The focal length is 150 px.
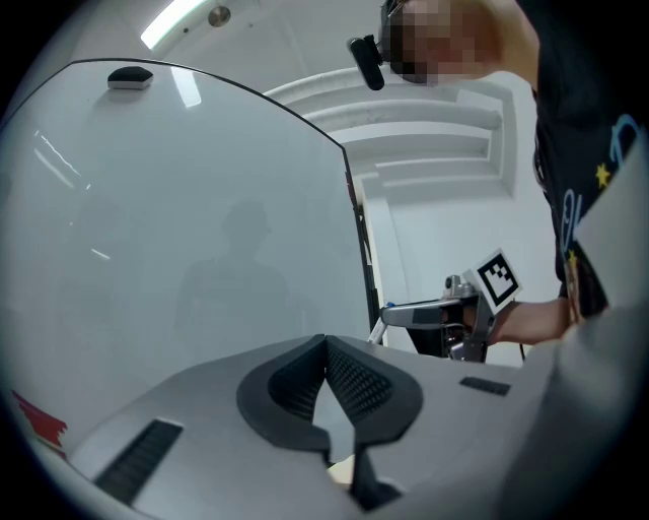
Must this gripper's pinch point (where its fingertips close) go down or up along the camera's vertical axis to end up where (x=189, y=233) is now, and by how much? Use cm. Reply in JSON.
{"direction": "up", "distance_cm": 9.0}

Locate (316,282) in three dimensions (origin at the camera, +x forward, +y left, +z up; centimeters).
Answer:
(29.2, 1.3, -4.5)

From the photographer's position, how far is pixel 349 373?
2.98 inches

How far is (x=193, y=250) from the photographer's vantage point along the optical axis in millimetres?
168

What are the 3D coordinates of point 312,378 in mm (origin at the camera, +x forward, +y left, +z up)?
(85, 7, -77)

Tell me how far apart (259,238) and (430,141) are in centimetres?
121.2

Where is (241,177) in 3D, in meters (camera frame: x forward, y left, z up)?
(0.239, 0.149, 0.150)

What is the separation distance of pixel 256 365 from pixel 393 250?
2.361ft

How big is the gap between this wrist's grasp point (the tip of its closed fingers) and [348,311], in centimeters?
23.0

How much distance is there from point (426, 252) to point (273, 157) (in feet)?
2.429

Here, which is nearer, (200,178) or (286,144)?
(200,178)

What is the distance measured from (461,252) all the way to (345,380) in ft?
2.853

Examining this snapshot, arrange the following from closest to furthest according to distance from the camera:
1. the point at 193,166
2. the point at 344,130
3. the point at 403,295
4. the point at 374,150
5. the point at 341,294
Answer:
the point at 193,166, the point at 341,294, the point at 403,295, the point at 344,130, the point at 374,150

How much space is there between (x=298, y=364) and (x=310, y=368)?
1.6cm

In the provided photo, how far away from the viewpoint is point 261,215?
0.818 feet

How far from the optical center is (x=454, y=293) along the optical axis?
0.177 meters

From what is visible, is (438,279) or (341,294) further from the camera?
(438,279)

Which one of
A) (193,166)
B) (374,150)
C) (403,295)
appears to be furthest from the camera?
(374,150)

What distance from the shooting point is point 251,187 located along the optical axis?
0.817 feet

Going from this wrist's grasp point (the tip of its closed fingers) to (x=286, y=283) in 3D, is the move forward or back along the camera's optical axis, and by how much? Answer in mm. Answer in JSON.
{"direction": "forward", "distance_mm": 140}

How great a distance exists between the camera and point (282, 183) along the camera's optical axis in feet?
0.983

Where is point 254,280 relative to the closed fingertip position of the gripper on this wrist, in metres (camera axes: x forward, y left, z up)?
(0.105, 0.112, 0.022)

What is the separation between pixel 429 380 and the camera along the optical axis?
4.6 centimetres

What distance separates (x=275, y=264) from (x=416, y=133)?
1.139m

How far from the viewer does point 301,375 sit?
0.075m

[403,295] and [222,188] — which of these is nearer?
[222,188]

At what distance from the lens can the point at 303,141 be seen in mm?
393
